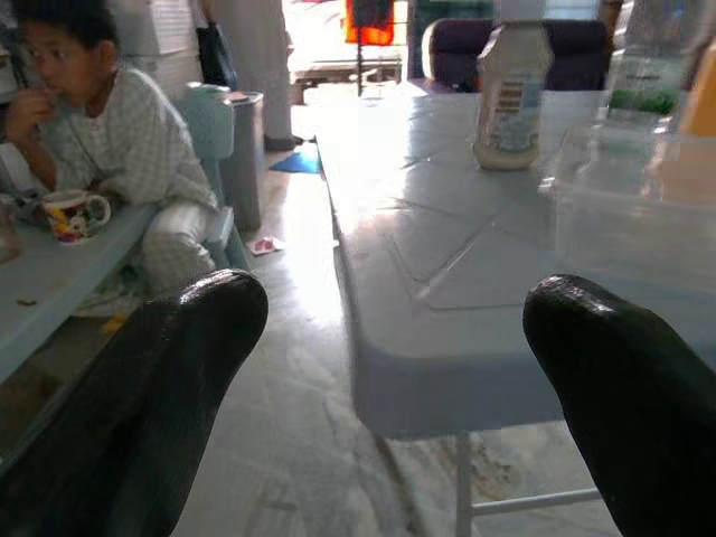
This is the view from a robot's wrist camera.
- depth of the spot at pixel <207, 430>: 8.2cm.
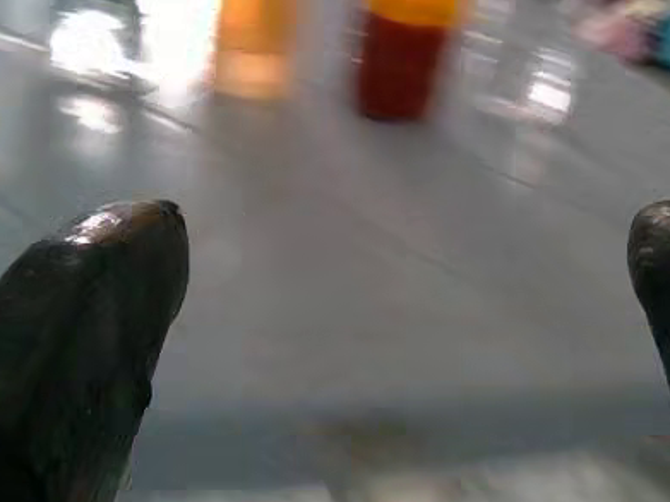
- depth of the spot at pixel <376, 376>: 23.0cm.
